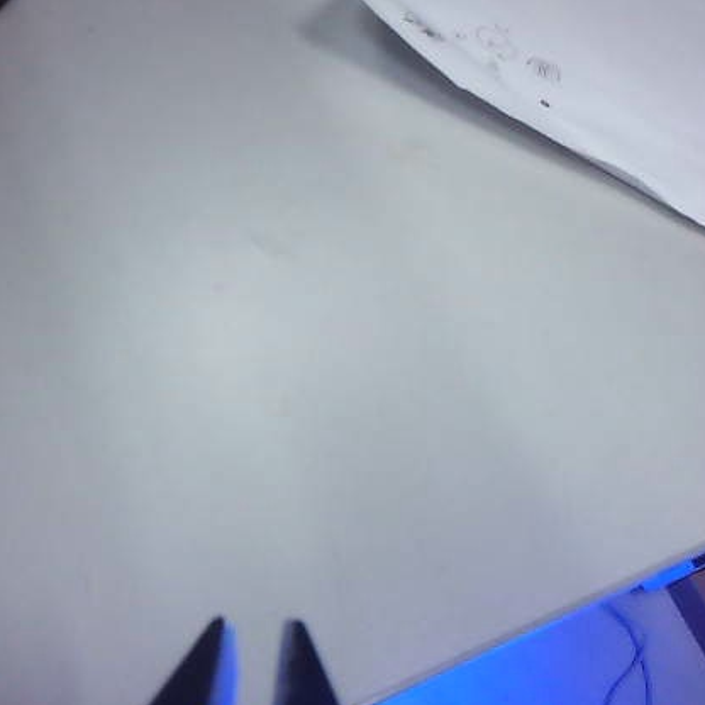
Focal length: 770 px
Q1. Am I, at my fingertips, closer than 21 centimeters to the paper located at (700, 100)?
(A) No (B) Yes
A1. (A) No

